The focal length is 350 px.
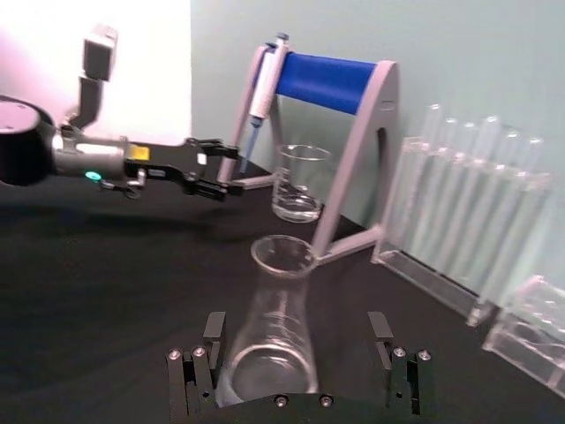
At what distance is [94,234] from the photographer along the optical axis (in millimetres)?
498

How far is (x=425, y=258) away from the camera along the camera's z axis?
52.7 cm

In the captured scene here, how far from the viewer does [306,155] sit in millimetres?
625

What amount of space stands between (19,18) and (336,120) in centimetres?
80.5

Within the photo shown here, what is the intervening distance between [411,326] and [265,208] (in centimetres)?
33.6

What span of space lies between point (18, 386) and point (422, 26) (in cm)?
59.8

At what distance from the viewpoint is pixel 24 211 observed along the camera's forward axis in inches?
21.08

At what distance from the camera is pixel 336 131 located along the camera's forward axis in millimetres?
634

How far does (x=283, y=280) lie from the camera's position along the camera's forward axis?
0.731ft

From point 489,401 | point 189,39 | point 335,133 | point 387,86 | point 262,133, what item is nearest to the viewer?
point 489,401

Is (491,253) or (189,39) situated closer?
(491,253)

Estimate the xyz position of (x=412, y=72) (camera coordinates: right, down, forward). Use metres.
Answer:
(0.189, -0.199, 0.494)

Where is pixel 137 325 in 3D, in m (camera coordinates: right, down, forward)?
(-0.146, 0.115, 0.352)

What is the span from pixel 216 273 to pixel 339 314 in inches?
6.36

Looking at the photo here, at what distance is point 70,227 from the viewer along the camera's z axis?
509 millimetres

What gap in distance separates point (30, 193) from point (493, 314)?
73.6 centimetres

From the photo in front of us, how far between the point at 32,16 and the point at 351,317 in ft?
3.289

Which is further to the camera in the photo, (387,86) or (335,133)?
(335,133)

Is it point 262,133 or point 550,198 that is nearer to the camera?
point 550,198

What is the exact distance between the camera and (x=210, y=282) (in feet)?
1.405

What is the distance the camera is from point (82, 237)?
48.7 centimetres

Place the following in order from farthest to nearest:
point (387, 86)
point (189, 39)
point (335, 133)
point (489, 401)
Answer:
point (189, 39) → point (335, 133) → point (387, 86) → point (489, 401)

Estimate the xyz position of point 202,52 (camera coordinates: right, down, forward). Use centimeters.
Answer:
(-22.5, -46.3, 100.1)
